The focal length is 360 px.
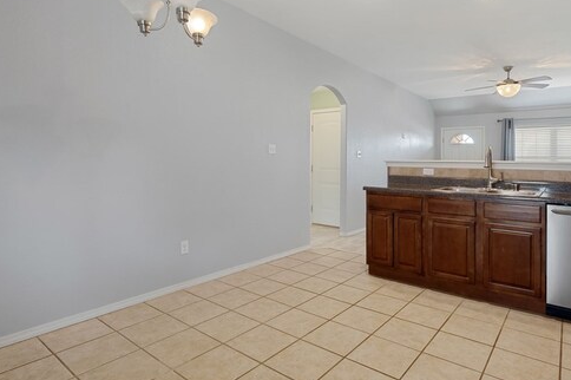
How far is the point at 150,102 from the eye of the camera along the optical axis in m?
3.06

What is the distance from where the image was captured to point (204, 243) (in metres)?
3.55

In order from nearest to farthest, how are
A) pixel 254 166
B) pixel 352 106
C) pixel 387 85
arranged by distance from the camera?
pixel 254 166
pixel 352 106
pixel 387 85

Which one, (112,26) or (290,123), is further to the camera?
(290,123)

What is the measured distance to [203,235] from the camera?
3534mm

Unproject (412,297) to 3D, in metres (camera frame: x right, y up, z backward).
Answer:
(1.09, -0.91, -3.02)

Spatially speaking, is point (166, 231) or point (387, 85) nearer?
point (166, 231)

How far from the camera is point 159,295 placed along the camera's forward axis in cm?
323

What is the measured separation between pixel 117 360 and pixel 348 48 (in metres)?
4.34

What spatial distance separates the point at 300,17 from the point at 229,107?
4.23 feet

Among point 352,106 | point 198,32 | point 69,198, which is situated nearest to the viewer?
point 198,32

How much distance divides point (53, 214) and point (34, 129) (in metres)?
0.58

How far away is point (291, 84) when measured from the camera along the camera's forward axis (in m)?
4.37

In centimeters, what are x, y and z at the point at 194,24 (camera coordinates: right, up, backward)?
(-53, 97, -207)

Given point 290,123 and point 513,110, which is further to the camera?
point 513,110

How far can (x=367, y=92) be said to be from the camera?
589 centimetres

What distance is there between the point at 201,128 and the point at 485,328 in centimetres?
287

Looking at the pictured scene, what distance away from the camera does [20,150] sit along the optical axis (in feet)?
8.03

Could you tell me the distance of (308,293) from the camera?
3.19 meters

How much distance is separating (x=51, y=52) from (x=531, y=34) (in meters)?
4.97

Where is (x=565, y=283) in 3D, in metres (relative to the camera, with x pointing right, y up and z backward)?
(2.05, -0.68, -2.48)

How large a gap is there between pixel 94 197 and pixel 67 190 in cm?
18

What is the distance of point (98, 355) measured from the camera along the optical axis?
7.60 ft
